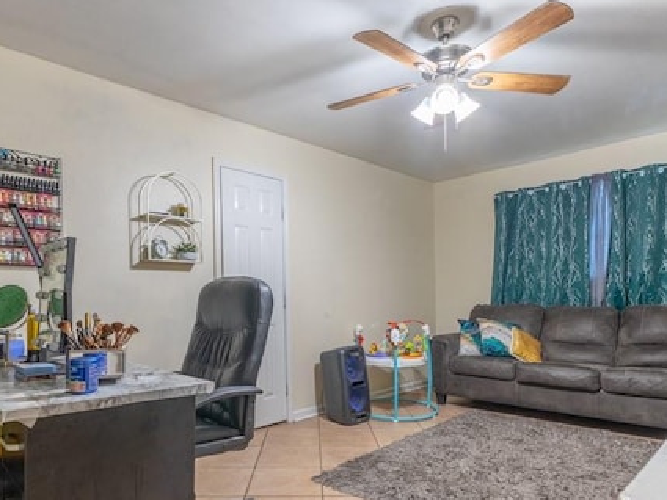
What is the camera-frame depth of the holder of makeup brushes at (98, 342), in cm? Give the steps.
Edges: (58, 327), (125, 351)
True size across the view ≈ 21.3 cm
Size in the image = √((125 - 58)² + (351 - 327)²) = 71 px
Focal length ≈ 470 px
Distance = focal length · true size / size in the image = 470 · 21.3 / 71 = 141.0 cm
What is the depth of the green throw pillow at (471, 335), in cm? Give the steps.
Edges: (469, 318), (470, 356)
True size across the view ≈ 33.9 cm
Size in the image = √((470 - 469)² + (356 - 318)²) = 38 px
Distance = focal length · true size / size in the image = 470 · 33.9 / 38 = 419.3 cm
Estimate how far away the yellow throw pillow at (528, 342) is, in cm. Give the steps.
Edges: (522, 329), (522, 362)
True size across the view ≈ 27.8 cm
Size in the image = 362 - 329 = 33 px
Distance = focal length · true size / size in the image = 470 · 27.8 / 33 = 395.9 cm
